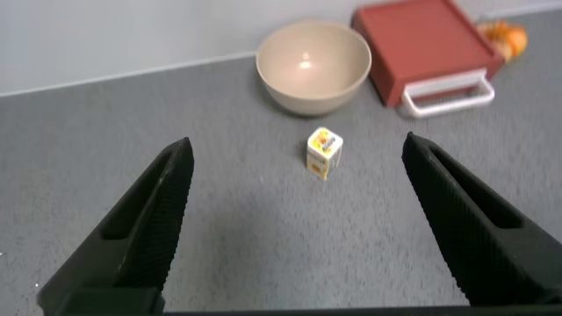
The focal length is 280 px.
Measured across, the handle comes to 66mm.
The 3D distance between the red box @ (428, 44) and the handle @ (467, 79) comes to 95mm.
The longest measurement of the handle is around 156mm.
